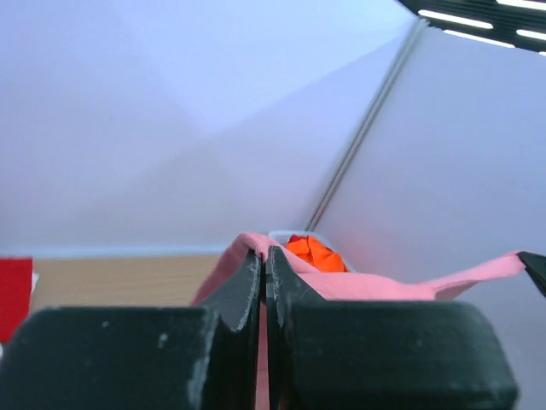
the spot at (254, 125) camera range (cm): 98.4
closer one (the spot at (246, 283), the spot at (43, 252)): spot at (246, 283)
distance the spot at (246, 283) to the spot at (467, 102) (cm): 106.5
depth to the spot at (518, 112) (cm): 84.3
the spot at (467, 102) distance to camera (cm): 94.4
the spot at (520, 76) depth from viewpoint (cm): 84.7
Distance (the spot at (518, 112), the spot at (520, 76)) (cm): 9.3
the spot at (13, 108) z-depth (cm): 67.3
